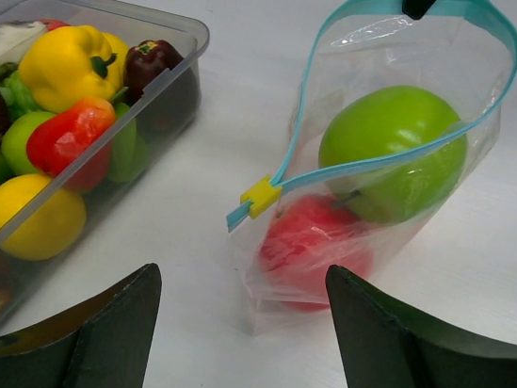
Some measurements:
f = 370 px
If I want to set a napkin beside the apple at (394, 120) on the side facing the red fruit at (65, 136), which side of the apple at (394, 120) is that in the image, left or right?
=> Left
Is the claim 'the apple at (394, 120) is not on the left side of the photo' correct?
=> Yes
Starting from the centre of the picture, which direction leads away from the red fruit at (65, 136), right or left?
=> Right
